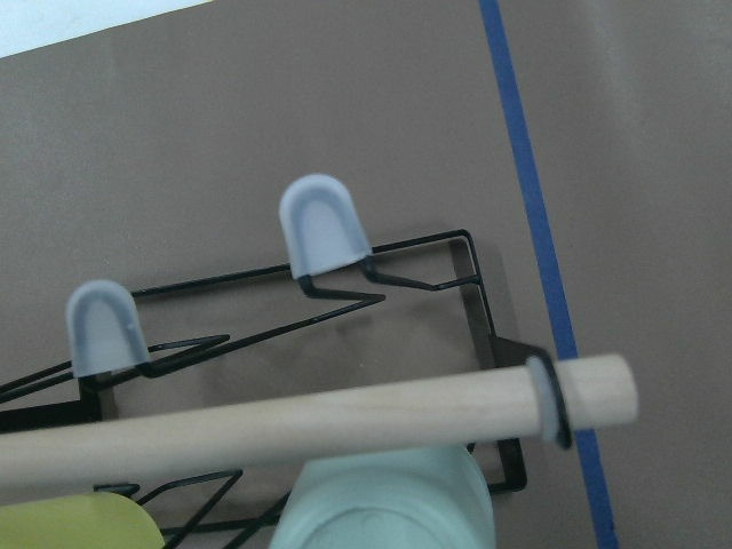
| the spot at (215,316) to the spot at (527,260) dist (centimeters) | 17.6 |
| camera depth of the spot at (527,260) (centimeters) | 28.2 |
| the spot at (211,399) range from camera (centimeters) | 29.9 |
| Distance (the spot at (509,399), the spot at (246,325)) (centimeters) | 21.9 |
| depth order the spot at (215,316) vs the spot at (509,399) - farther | spot at (215,316) |
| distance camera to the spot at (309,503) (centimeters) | 13.2 |
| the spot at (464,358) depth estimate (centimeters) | 28.0 |
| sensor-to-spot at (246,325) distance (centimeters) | 30.1 |
